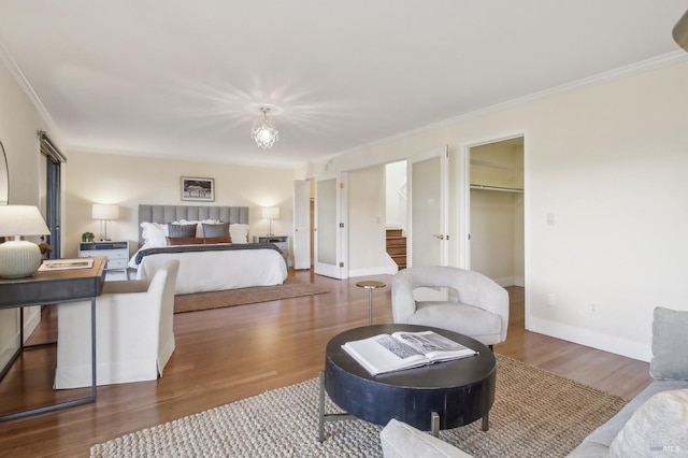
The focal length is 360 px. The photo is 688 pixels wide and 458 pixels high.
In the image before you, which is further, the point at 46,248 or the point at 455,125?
the point at 455,125

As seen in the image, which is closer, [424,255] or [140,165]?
[424,255]

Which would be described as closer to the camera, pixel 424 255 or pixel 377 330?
pixel 377 330

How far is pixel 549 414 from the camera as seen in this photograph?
2.03m

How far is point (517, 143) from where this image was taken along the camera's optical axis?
5.55 metres

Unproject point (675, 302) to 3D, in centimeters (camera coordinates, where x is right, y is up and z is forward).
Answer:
(249, -55, 272)

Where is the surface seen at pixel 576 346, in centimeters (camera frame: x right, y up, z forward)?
(204, -103, 318)

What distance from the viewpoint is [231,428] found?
190 cm

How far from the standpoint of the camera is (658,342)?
5.30ft

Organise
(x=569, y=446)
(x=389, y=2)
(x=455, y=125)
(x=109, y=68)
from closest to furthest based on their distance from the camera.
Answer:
(x=569, y=446)
(x=389, y=2)
(x=109, y=68)
(x=455, y=125)

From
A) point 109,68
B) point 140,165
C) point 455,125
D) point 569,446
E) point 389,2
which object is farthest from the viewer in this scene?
point 140,165

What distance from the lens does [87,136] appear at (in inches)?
211

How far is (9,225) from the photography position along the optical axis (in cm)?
206

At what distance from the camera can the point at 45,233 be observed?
7.19 feet

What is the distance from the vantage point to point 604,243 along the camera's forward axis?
3090 millimetres

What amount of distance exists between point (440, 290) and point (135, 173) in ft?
18.6

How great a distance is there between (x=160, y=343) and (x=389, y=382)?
1911mm

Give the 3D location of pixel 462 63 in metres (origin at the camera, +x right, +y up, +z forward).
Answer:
(0.94, 1.31, 2.87)

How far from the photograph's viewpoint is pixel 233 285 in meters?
5.48

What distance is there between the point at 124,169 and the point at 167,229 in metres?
1.36

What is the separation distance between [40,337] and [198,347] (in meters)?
1.55

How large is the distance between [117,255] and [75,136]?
75.7 inches

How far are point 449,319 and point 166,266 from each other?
2055mm
